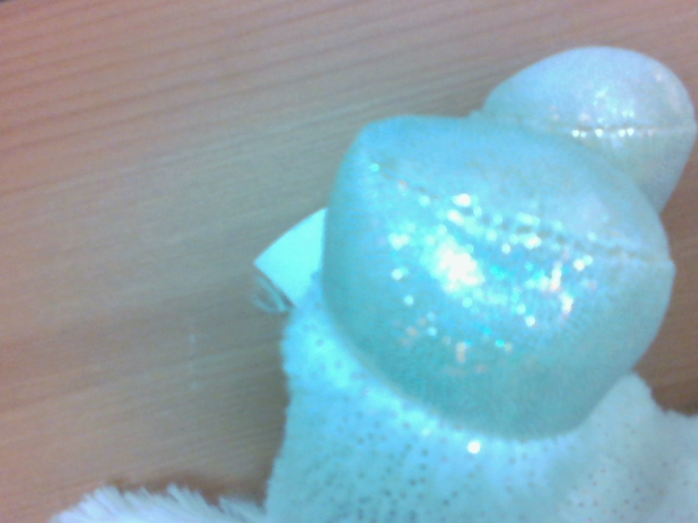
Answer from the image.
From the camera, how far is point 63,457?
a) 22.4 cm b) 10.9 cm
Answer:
a
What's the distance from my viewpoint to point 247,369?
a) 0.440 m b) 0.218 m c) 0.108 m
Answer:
b
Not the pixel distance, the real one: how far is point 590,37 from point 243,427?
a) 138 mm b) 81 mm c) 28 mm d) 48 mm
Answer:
a
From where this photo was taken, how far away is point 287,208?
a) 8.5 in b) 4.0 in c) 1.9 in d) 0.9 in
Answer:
a
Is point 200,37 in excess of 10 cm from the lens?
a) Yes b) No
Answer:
a
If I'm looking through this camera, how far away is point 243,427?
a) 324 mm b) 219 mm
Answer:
b
